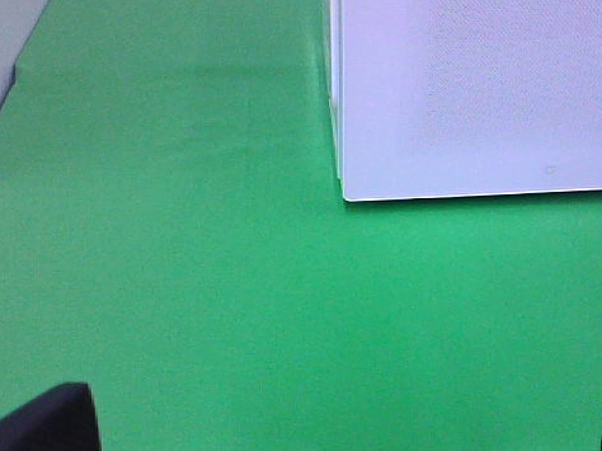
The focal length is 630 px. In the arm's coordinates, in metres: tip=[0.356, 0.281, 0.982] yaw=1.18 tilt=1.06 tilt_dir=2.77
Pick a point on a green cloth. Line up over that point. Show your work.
Green cloth: at (344, 390)
Going straight down, the gripper lands: below the picture
Gap right in the picture ≈ -0.006 m
Gap up in the picture ≈ 0.157 m
Picture right, in the arm's axes = (cos(yaw), sin(yaw)) = (cos(1.18), sin(1.18)) = (0.381, 0.925)
Picture up, in the arm's axes = (-sin(yaw), cos(yaw)) = (-0.925, 0.381)
Move = gap right * picture right + gap up * picture up = -0.006 * (0.381, 0.925) + 0.157 * (-0.925, 0.381) = (-0.148, 0.054) m
Target = tip + move = (0.356, 0.281) + (-0.148, 0.054) = (0.208, 0.335) m
Length of the move = sqrt((-0.148)^2 + 0.054^2) = 0.158 m
Already lined up (within 0.02 m)? 0.158 >= 0.02, so no
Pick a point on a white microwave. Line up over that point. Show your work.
White microwave: at (471, 89)
Going straight down, the gripper lands: below the picture
Gap right in the picture ≈ 0.088 m
Gap up in the picture ≈ 0.350 m
Picture right, in the arm's axes = (cos(yaw), sin(yaw)) = (cos(1.18), sin(1.18)) = (0.381, 0.925)
Picture up, in the arm's axes = (-sin(yaw), cos(yaw)) = (-0.925, 0.381)
Move = gap right * picture right + gap up * picture up = 0.088 * (0.381, 0.925) + 0.350 * (-0.925, 0.381) = (-0.290, 0.215) m
Target = tip + move = (0.356, 0.281) + (-0.290, 0.215) = (0.066, 0.496) m
Length of the move = sqrt((-0.290)^2 + 0.215^2) = 0.361 m
Already lined up (within 0.02 m)? 0.361 >= 0.02, so no
